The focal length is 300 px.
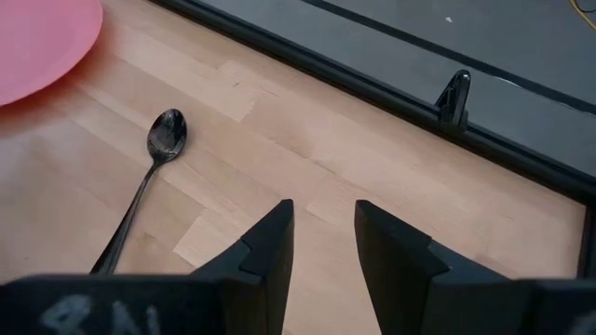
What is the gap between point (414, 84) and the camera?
1192 mm

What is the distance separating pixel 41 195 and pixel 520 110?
145.8cm

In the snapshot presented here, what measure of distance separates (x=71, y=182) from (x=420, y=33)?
1.51m

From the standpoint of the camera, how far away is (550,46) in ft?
4.60

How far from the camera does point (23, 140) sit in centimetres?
30.3

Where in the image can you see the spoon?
[167, 138]

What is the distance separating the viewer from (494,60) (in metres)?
1.34

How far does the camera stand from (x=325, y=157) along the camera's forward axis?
0.31 meters

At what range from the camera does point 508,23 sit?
1.46 m

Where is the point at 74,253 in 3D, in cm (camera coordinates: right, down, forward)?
(-19.0, 7.2, 25.4)

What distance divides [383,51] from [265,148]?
1138mm

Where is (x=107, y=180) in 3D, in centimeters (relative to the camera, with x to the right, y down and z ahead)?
(-18.1, 1.1, 28.7)

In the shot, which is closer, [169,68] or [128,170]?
[128,170]

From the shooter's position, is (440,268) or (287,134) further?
(287,134)

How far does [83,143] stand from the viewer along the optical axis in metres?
0.30

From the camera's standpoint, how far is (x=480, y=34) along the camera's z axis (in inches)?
55.47

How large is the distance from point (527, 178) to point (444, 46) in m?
1.26

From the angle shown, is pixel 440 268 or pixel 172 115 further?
pixel 172 115
